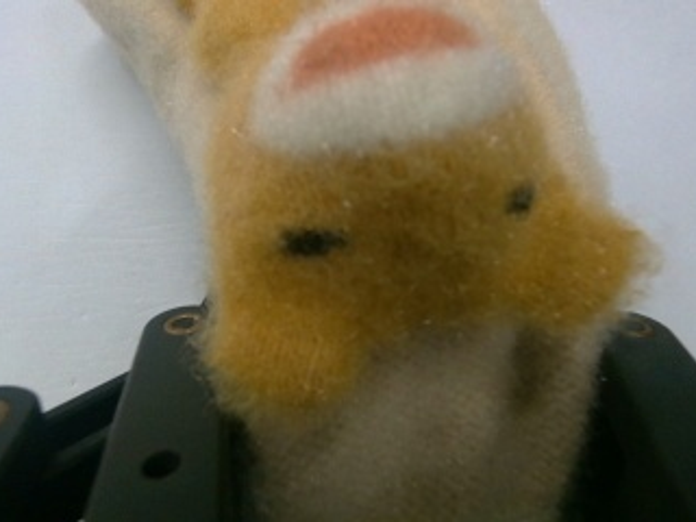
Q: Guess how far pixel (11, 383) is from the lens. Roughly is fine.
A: approx. 11 centimetres
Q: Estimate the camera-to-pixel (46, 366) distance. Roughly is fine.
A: approx. 11 centimetres
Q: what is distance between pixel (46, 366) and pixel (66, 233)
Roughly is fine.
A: approx. 3 centimetres
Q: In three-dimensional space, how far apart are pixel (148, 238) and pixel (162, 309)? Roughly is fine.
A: approx. 2 centimetres
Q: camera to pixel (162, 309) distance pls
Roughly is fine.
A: approx. 11 centimetres
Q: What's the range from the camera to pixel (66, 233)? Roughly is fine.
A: approx. 11 centimetres
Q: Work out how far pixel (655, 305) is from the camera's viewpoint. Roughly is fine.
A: approx. 11 centimetres
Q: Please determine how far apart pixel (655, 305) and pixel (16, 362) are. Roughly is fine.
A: approx. 15 centimetres
